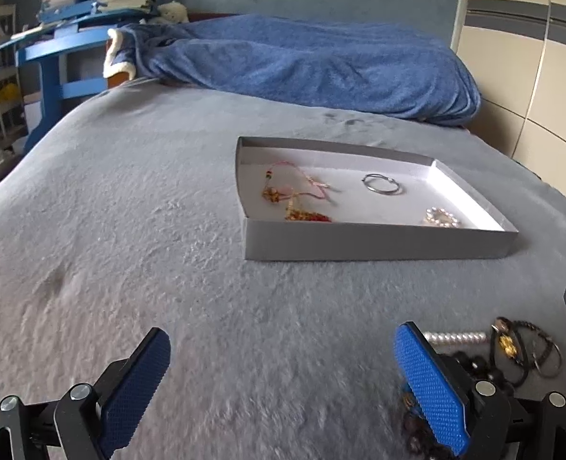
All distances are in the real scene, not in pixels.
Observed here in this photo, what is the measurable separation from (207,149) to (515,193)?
0.611 meters

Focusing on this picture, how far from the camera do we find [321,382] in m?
0.140

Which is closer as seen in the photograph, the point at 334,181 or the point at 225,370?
the point at 225,370

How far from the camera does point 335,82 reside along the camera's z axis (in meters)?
0.892

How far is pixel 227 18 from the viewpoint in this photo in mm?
1024

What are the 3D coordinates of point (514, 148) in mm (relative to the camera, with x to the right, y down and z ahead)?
(1279, -478, 1211)

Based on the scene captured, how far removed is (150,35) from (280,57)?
0.512 metres

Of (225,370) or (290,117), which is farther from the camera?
(290,117)

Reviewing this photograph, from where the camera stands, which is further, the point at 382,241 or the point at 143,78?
the point at 143,78

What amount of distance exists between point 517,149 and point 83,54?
8.533 ft

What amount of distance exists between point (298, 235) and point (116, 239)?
0.147 metres

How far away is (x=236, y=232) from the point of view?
24.1cm

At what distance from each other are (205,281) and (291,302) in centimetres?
6.0

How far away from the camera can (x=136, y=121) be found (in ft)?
1.596

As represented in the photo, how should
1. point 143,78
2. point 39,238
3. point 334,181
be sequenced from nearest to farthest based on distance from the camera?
1. point 39,238
2. point 334,181
3. point 143,78

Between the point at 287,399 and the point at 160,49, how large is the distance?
3.463 feet

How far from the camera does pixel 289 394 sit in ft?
0.434

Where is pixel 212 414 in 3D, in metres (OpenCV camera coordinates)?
(-0.034, 0.088, 0.117)

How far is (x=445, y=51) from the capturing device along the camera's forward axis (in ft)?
2.990

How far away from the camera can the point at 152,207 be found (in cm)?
25.7

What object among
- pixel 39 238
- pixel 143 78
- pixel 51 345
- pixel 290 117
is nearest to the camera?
pixel 51 345

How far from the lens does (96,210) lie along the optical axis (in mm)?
239

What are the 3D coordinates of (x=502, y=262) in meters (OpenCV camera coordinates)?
(0.245, 0.032, 0.258)
